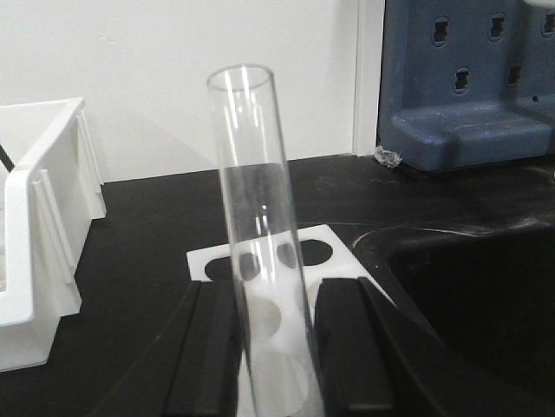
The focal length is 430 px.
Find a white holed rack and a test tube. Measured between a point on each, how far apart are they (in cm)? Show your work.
White holed rack: pixel (50, 197), depth ~ 26.3 cm
Test tube: pixel (270, 291), depth ~ 10.6 cm
Offset across the image ~ 13.8 cm
Depth offset = 26.3 - 10.6 = 15.7 cm
Total distance = sqrt(offset across the image**2 + depth offset**2) = sqrt(13.8**2 + 15.7**2) = 20.9 cm
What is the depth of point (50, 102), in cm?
39.0
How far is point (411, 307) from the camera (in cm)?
29.1
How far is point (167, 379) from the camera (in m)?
0.075
